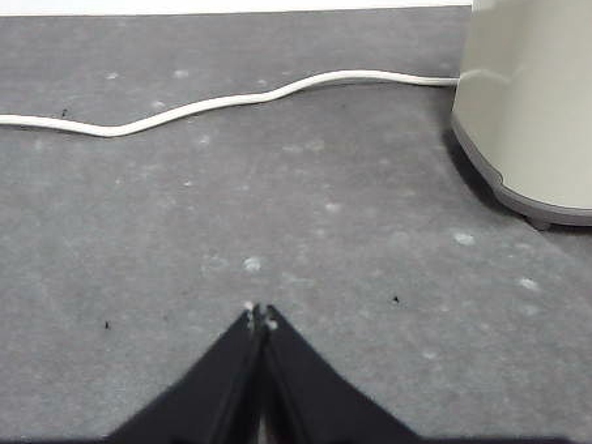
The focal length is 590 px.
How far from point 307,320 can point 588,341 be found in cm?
13.3

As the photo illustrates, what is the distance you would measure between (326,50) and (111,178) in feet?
1.005

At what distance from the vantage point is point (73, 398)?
25.5 cm

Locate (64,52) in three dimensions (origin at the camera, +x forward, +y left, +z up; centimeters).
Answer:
(59.9, 23.9, 17.5)

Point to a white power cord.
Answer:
[160, 114]

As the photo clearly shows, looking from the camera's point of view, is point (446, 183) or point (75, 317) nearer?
point (75, 317)

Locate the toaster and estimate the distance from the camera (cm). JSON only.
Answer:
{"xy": [565, 62], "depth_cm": 30.4}

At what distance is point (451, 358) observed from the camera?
0.281 m

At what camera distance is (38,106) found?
494 mm

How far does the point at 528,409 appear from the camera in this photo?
0.260m

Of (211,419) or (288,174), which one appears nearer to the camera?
(211,419)

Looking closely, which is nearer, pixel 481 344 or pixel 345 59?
pixel 481 344

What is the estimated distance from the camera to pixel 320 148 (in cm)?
44.4

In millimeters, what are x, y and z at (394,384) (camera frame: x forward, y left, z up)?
(267, -43, -72)

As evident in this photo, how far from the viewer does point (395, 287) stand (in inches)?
12.53

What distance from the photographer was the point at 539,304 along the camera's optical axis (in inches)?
12.29

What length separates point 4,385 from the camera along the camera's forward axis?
0.259m

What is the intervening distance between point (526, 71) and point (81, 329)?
0.265m
